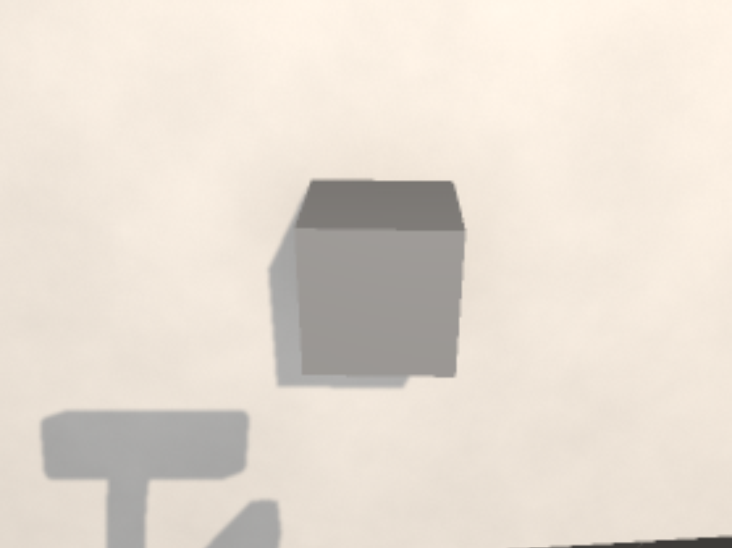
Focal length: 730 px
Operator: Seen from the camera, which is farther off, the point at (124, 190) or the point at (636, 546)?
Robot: the point at (636, 546)
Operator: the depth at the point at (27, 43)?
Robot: 249 mm
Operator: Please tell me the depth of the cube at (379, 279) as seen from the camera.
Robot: 222 mm
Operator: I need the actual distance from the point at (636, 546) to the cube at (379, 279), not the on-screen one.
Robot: 207 mm
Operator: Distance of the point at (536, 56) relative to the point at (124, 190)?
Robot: 148 mm
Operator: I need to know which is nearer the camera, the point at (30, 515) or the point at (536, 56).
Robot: the point at (536, 56)
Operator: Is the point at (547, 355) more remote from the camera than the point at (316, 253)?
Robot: yes
